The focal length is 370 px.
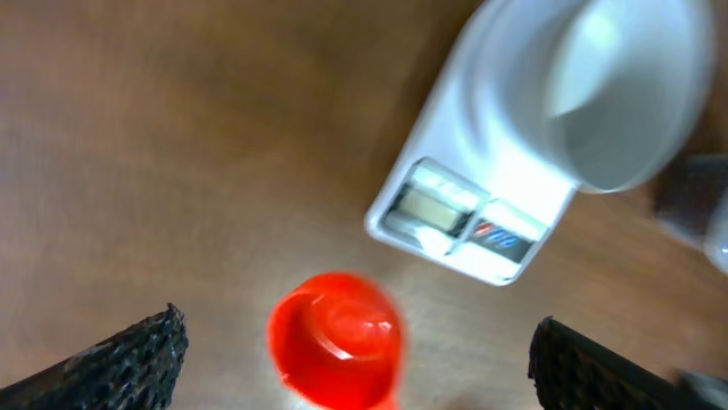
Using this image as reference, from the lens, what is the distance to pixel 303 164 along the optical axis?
24.0cm

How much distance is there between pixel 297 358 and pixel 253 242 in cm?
10.5

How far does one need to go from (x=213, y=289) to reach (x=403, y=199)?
0.456 ft

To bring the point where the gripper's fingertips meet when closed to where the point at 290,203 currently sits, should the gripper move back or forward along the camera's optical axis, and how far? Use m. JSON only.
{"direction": "forward", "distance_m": 0.149}

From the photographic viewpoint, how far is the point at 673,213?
0.36 metres

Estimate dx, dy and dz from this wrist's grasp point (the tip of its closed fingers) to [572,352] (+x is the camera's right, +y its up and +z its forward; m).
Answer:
(0.047, 0.001, -0.015)

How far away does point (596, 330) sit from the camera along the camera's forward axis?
0.41 m

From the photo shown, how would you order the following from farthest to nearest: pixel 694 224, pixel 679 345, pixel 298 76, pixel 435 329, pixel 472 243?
pixel 679 345 > pixel 694 224 > pixel 435 329 > pixel 472 243 > pixel 298 76

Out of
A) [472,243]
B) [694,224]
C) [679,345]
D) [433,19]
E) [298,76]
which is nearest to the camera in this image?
[298,76]

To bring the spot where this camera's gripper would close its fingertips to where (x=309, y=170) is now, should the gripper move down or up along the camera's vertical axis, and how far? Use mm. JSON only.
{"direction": "up", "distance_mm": 57}

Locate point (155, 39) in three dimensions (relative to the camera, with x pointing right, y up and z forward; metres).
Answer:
(-0.110, 0.088, 0.193)

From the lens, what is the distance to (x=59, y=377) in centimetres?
6.2

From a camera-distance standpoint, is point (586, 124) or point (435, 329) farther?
point (435, 329)

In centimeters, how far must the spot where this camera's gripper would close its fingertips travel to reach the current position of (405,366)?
25.2

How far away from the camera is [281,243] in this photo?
249 mm

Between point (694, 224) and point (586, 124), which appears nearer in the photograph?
point (586, 124)

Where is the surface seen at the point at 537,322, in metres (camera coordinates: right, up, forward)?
(0.175, -0.118, 0.371)

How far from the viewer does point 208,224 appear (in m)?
0.23

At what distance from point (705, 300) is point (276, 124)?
597mm

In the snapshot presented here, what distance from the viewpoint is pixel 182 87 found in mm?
203

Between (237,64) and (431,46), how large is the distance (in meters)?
0.13

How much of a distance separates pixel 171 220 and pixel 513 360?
342 mm

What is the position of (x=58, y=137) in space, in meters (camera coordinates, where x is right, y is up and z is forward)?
(-0.159, 0.035, 0.189)

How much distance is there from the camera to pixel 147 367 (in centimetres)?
7.9

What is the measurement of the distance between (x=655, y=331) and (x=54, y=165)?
2.043 ft

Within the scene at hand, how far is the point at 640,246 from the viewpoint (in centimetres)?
40.0
